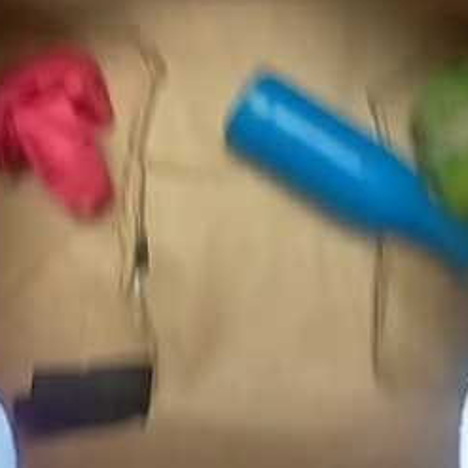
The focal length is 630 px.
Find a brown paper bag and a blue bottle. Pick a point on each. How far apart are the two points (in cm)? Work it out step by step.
Brown paper bag: pixel (277, 378), depth ≈ 25.8 cm
Blue bottle: pixel (277, 127), depth ≈ 25.5 cm
Difference in the image plane ≈ 10.3 cm
Depth difference = 25.8 - 25.5 = 0.3 cm
Total distance = √(difference in the image plane² + depth difference²) = √(10.3² + 0.3²) = 10.3 cm
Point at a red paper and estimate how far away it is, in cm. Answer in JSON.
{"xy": [46, 108], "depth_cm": 23.5}
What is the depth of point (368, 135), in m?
0.262
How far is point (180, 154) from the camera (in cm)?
27.4
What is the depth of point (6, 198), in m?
0.273
